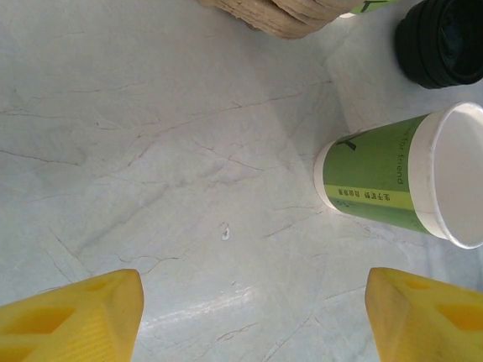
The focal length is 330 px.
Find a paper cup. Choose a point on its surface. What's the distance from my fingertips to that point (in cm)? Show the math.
Where the fingertips would meet: pixel (253, 286), depth ≈ 9.3 cm
Paper cup: pixel (427, 173), depth ≈ 17.8 cm
Forward = object depth - fingertip depth = 17.8 - 9.3 = 8.5 cm
Right of the fingertips ≈ 9.5 cm
Down from the fingertips ≈ -2.9 cm
Total distance = √(forward² + right² + down²) = √(8.5² + 9.5² + (-2.9)²) = 13.1 cm
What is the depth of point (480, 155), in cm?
22.6
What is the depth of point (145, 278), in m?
0.204
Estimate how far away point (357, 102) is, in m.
0.307
